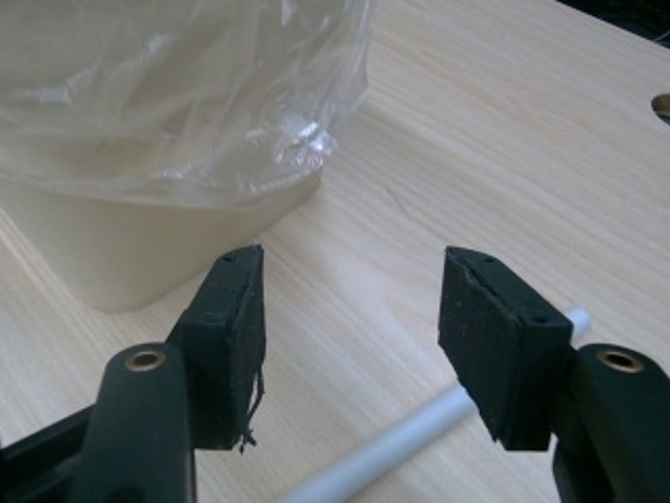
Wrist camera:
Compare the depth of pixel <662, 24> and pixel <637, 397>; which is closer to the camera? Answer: pixel <637, 397>
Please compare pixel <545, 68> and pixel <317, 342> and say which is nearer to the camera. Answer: pixel <317, 342>
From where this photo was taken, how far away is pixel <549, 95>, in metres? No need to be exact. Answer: 0.33 m
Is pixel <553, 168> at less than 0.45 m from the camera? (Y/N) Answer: Y
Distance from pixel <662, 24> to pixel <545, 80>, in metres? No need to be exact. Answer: 1.89 m
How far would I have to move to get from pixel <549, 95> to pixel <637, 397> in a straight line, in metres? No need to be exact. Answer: 0.32 m
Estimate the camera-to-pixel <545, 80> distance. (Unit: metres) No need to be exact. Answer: 0.34 m
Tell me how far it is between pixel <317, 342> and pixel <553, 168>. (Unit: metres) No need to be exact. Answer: 0.19 m
